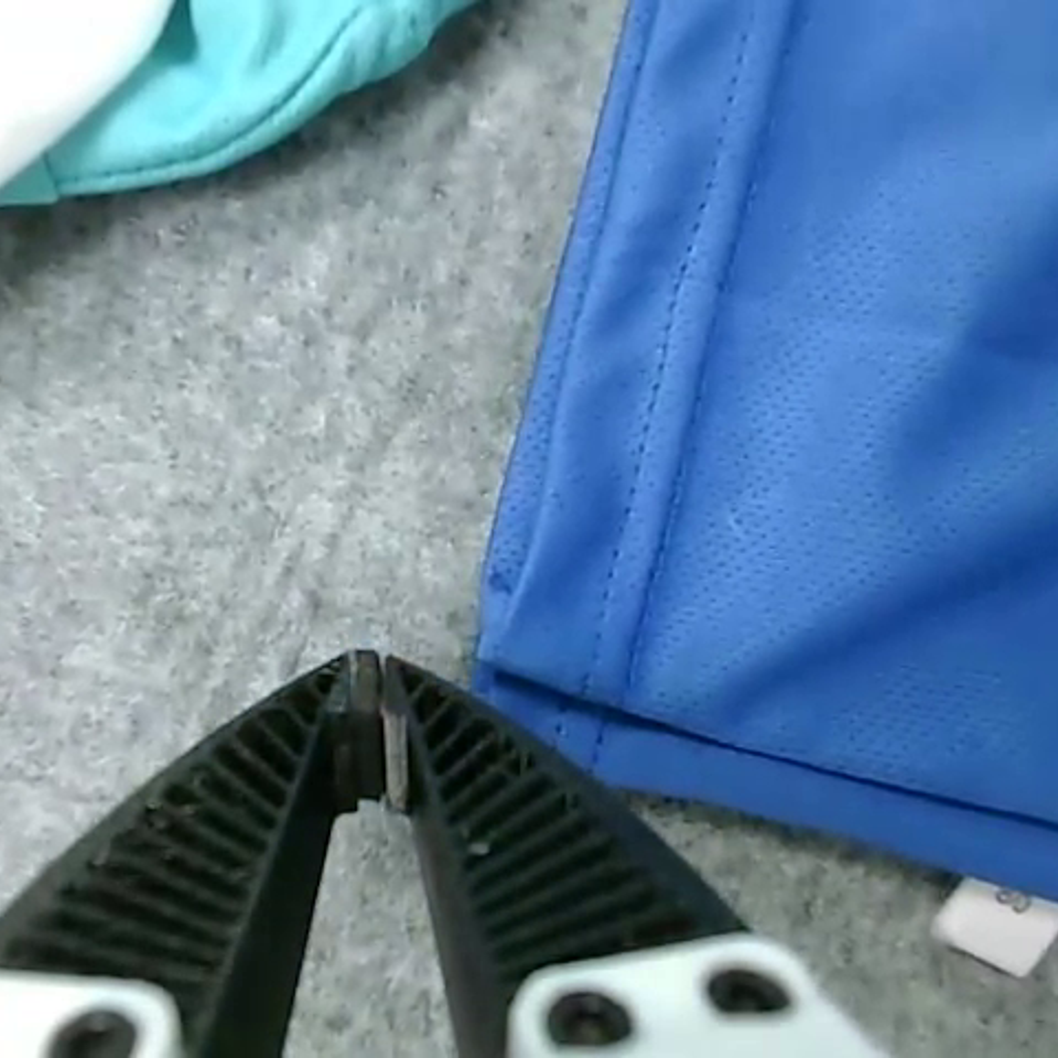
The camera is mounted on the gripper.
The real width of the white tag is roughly 1.0 centimeters.
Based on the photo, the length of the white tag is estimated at 1.5 centimeters.
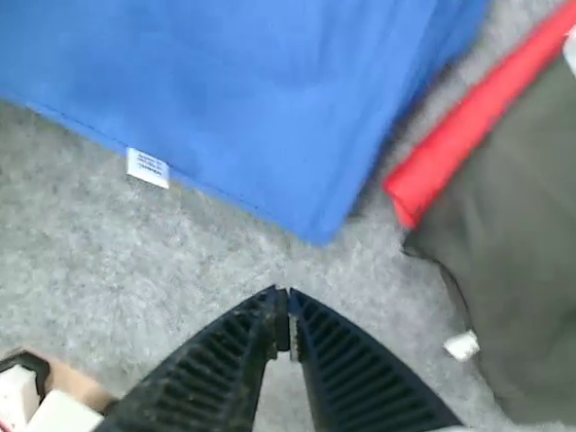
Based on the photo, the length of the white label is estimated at 1.9 centimeters.
